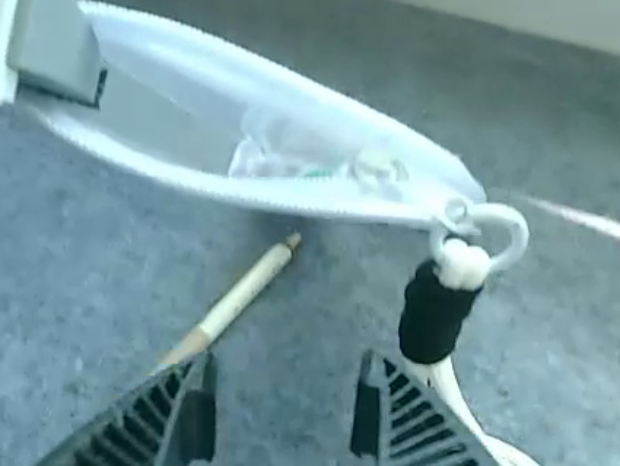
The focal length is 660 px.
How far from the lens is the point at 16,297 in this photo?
12.90 inches

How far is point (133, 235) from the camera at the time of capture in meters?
0.354

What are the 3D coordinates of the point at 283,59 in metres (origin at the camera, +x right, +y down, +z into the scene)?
(-0.019, -0.126, 0.481)

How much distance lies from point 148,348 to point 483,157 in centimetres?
21.0

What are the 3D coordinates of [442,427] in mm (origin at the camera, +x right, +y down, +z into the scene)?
(20, 30, 103)

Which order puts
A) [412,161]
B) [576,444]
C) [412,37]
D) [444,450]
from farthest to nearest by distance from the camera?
[412,37] → [576,444] → [412,161] → [444,450]

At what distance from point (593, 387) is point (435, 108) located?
0.679 ft

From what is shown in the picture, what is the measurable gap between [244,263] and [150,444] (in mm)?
229

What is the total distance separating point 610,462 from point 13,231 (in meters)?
0.314

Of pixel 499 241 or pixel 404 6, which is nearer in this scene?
pixel 499 241

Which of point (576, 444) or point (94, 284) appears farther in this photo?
point (94, 284)

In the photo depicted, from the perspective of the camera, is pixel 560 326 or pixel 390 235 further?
pixel 390 235

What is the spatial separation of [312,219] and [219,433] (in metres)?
0.130

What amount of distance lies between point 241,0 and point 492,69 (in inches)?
9.25

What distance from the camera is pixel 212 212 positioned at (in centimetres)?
36.2

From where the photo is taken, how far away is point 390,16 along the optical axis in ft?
1.678

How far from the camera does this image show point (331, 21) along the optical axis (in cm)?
51.8

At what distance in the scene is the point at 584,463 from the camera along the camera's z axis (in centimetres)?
23.9

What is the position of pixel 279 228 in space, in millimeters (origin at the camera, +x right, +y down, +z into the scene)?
(-16, -2, 347)

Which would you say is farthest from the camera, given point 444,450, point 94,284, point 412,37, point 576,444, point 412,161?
point 412,37

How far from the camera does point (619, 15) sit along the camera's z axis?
1.403ft

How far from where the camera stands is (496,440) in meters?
0.247

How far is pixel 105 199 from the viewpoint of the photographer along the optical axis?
14.99 inches
